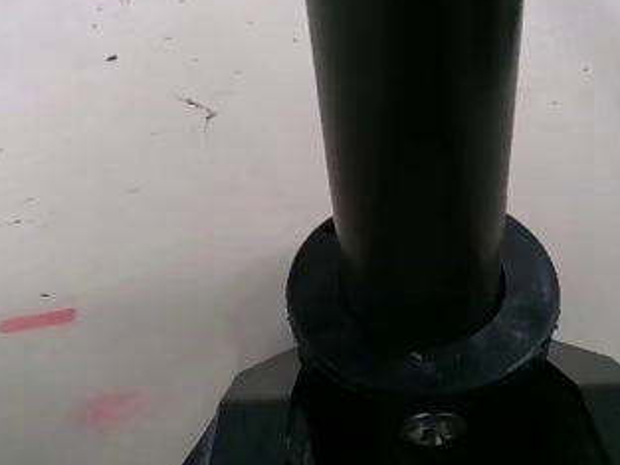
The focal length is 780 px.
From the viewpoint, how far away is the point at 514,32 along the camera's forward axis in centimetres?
6.2

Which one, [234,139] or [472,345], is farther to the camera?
[234,139]

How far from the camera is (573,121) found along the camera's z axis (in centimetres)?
13.6

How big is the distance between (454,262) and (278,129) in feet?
0.239

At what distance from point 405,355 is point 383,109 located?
2.6cm

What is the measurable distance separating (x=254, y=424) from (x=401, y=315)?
1.8cm

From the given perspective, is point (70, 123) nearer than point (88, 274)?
No

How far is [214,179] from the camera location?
0.431 ft

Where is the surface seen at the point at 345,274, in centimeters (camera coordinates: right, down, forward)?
(0.4, 0.4, 8.0)

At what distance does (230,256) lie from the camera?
11.9cm

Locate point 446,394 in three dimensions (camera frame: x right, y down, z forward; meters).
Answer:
(0.013, 0.015, 0.072)

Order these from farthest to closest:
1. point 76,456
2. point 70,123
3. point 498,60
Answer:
point 70,123, point 76,456, point 498,60

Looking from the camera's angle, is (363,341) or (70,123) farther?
(70,123)

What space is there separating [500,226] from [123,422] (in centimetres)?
5.6

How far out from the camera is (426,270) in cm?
7.2

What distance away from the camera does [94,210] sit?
128mm

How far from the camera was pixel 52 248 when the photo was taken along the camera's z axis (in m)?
0.123

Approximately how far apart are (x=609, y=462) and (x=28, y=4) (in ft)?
0.494

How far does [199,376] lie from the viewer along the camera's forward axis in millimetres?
105

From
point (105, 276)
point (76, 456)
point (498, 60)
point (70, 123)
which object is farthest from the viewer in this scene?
point (70, 123)

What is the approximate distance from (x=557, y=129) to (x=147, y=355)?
79 millimetres

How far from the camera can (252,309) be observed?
0.368 feet

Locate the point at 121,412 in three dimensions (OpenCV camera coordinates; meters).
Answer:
(-0.025, 0.024, 0.102)
